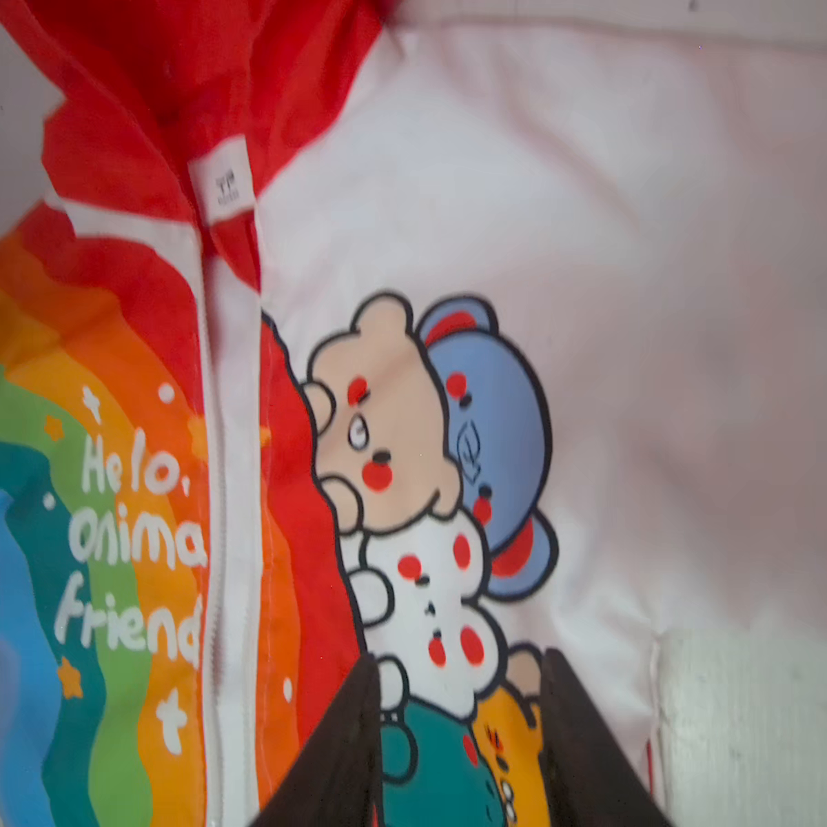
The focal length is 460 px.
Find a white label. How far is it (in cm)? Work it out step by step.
Position in the image: (220, 170)
Edge pixels: (215, 148), (234, 215)
Span in the image = sqrt((234 - 215)^2 + (215 - 148)^2) = 70 px
Actual span: about 3.5 cm
Distance = focal length * actual span / span in the image = 460 * 3.5 / 70 = 23.0 cm
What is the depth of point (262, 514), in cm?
21.8
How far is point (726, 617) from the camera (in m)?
0.15
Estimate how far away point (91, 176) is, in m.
0.25
